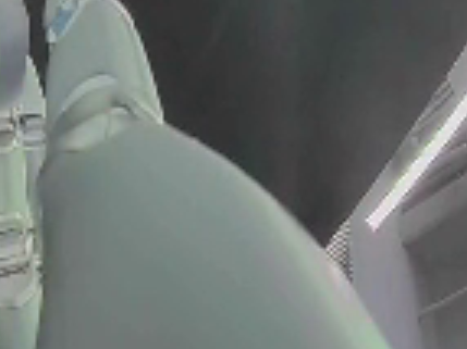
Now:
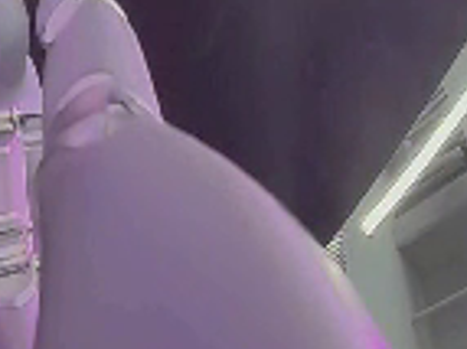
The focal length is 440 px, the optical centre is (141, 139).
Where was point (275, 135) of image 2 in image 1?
[281, 129]
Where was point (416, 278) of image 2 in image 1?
[421, 275]
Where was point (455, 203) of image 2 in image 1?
[461, 200]
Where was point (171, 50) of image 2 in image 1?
[177, 45]
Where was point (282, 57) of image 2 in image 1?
[287, 51]
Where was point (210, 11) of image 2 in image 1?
[216, 6]
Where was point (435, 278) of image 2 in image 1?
[441, 275]
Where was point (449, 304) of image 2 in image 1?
[454, 301]
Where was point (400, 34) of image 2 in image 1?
[404, 29]
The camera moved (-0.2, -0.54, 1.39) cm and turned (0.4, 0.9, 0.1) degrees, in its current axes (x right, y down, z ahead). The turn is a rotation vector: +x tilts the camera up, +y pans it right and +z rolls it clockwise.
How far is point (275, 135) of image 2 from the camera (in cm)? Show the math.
In image 1: (281, 129)
Lens distortion: small
Without the rotation = (281, 129) rotated by (-0.4, -0.9, -0.1) degrees = (273, 132)
Disparity in y = 132 - 135 = -3 px, too small to triangulate
Depth ~ 116.1 cm
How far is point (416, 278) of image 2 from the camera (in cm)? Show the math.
In image 1: (421, 275)
Lens distortion: too large to triangulate
Depth ~ 272.2 cm
